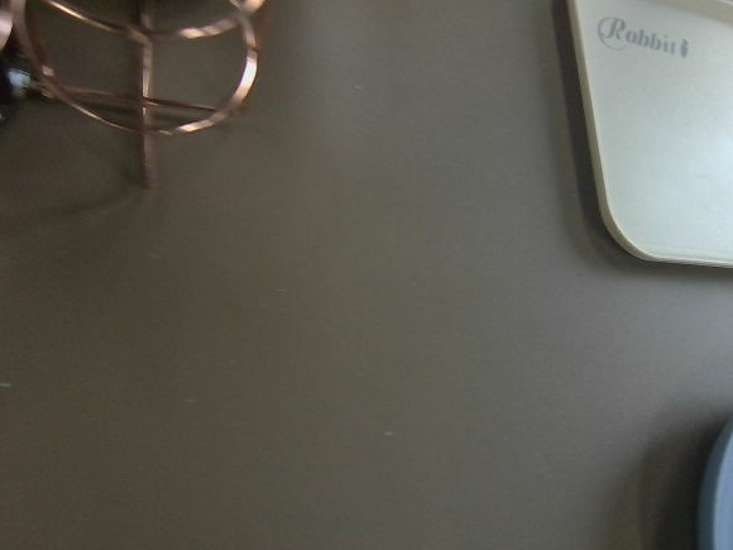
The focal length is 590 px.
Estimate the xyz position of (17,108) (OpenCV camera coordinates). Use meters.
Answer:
(-0.157, -0.075, 0.267)

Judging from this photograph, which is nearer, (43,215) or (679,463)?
(43,215)

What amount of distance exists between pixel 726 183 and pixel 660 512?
239 mm

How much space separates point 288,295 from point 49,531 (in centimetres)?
13.9

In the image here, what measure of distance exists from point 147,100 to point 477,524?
265 millimetres

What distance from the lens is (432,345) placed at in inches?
12.19

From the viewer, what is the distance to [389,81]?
13.49 inches

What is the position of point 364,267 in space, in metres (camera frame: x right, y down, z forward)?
(-0.001, -0.004, 0.307)

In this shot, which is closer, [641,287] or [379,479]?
[379,479]

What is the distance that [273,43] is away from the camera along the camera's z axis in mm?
322

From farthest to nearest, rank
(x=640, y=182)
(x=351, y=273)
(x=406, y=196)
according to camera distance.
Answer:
1. (x=640, y=182)
2. (x=406, y=196)
3. (x=351, y=273)

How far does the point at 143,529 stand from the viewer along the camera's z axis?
0.799ft

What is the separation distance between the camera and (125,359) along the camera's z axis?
25.7 cm

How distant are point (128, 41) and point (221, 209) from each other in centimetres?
9.6

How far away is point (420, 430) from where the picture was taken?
0.971ft

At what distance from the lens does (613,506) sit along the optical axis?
0.323 m

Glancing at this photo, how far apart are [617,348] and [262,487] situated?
0.223 metres

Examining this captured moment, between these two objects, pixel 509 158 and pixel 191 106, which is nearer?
pixel 191 106

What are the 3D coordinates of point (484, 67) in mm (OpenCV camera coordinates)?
(74, -131, 371)

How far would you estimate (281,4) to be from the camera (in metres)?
0.330

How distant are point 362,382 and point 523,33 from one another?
0.259 m

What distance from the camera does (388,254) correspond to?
12.37 inches

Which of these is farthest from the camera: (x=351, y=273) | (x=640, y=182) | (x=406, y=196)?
(x=640, y=182)
